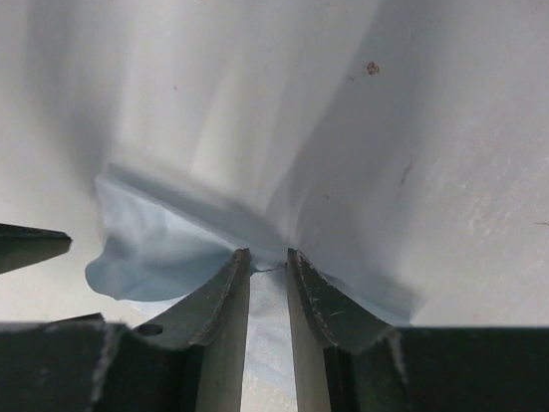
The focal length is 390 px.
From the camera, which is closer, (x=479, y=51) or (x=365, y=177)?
(x=479, y=51)

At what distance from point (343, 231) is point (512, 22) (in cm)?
8.2

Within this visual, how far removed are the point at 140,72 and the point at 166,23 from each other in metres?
0.022

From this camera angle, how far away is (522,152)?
0.119 m

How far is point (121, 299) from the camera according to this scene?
19.3 cm

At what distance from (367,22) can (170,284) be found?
0.136 metres

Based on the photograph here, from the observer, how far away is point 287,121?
14.1cm

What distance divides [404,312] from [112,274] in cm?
13.8

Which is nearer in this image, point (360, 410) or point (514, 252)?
point (360, 410)

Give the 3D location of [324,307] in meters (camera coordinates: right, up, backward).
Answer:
(0.011, -0.023, -0.089)

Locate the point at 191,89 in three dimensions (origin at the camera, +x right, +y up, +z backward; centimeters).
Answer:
(-3.2, 4.5, -15.0)

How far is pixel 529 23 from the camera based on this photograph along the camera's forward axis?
0.110 m

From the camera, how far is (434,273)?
0.138m

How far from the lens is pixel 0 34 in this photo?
0.173 m

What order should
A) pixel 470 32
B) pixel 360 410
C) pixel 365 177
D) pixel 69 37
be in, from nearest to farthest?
pixel 360 410 < pixel 470 32 < pixel 365 177 < pixel 69 37

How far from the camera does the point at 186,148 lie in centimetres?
15.8

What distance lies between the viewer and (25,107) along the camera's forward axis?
0.181 meters

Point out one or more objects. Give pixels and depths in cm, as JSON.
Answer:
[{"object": "cloth", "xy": [152, 251], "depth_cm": 18.1}]
